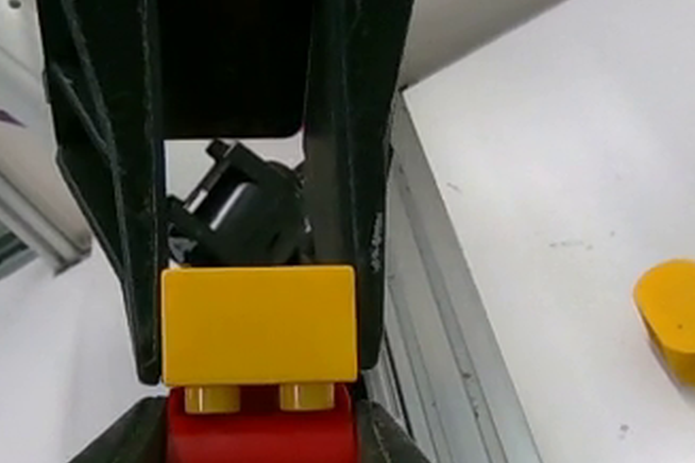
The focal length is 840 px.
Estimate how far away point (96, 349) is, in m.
0.729
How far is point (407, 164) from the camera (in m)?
0.667
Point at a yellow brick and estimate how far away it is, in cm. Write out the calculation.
Position in the image: (241, 328)
Endpoints: (165, 327), (356, 324)
Size in pixels = √((356 - 165)² + (327 - 324)²) = 191 px
Actual size ≈ 3.1 cm
Distance = focal length · actual size / size in pixels = 840 · 3.1 / 191 = 13.6 cm
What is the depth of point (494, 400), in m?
0.482
